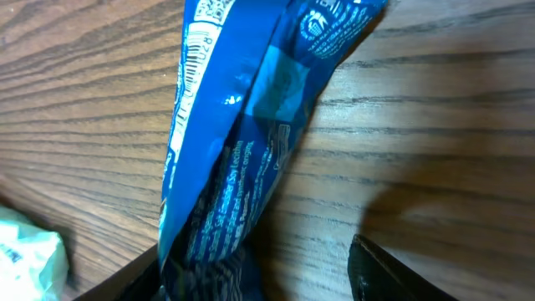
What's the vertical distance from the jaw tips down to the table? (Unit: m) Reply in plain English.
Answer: I'd estimate 0.021 metres.
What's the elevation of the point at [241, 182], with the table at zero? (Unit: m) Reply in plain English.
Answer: Its height is 0.033 metres.
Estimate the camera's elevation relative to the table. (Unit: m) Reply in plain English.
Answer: It's 0.094 metres up.
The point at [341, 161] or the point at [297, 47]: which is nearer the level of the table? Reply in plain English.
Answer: The point at [341, 161] is lower.
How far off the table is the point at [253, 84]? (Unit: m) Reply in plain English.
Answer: It's 0.035 metres up.
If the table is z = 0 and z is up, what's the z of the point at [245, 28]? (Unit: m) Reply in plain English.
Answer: It's 0.034 metres up.
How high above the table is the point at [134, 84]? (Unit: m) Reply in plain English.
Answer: It's 0.000 metres up.
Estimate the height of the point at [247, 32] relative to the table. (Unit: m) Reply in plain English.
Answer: Its height is 0.034 metres.
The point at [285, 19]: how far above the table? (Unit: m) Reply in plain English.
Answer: It's 0.027 metres up.
